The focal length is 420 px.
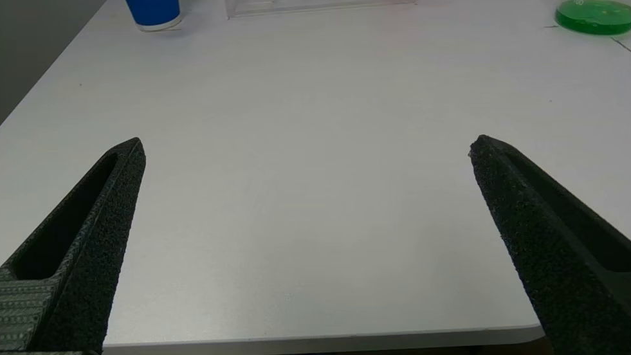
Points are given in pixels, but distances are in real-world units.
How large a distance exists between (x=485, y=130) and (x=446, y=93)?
5.7 cm

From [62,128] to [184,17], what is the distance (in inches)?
9.76

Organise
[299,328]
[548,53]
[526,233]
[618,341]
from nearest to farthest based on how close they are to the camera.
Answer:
[618,341], [526,233], [299,328], [548,53]

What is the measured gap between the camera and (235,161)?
32.1 cm

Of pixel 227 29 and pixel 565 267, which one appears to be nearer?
pixel 565 267

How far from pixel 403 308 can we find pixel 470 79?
9.62 inches

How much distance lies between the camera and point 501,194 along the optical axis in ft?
0.362

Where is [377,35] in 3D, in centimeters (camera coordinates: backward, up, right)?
(-46.1, 15.7, 6.8)

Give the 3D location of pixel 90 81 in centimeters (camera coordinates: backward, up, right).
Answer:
(-41.8, 10.2, -24.0)

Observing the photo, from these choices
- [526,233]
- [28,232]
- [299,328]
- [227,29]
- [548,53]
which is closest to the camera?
[526,233]

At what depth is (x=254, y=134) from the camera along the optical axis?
34.4 cm

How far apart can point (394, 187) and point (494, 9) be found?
326 millimetres

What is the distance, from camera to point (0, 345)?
60 mm

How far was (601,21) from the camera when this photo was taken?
0.434 m

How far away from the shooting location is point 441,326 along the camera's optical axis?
0.224 metres

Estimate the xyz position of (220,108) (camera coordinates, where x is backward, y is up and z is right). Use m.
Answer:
(-0.372, 0.063, -0.087)

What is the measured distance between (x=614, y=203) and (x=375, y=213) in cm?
15.0

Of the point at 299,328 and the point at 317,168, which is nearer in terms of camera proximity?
the point at 299,328

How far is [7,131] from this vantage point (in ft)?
1.182

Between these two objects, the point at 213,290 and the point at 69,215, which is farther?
the point at 213,290

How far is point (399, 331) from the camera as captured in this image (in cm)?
22.2

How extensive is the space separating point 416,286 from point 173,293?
0.140 metres

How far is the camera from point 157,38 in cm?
48.8
